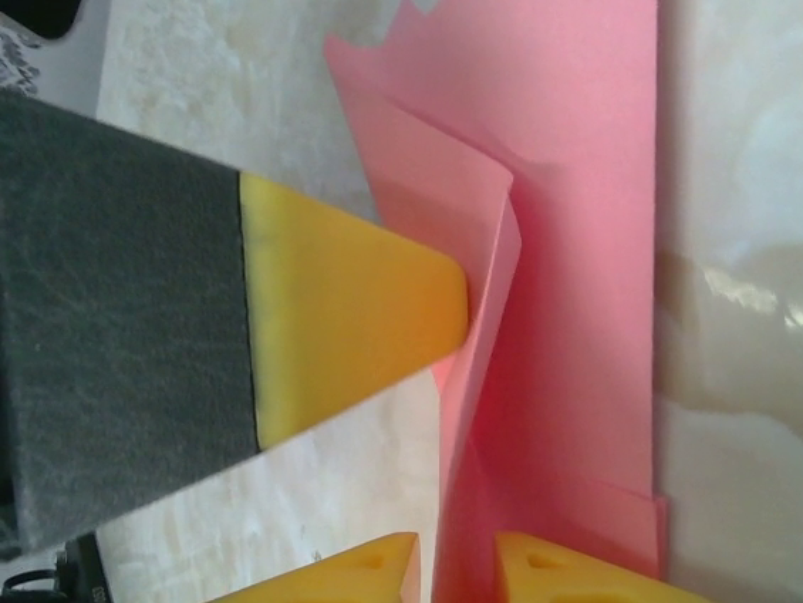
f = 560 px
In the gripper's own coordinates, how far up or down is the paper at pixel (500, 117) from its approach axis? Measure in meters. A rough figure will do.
Up: 0.07 m
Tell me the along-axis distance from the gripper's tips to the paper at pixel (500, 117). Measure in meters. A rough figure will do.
Around 0.04 m
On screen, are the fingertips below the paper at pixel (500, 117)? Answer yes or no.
Yes
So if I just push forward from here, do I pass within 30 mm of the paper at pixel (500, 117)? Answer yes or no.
No
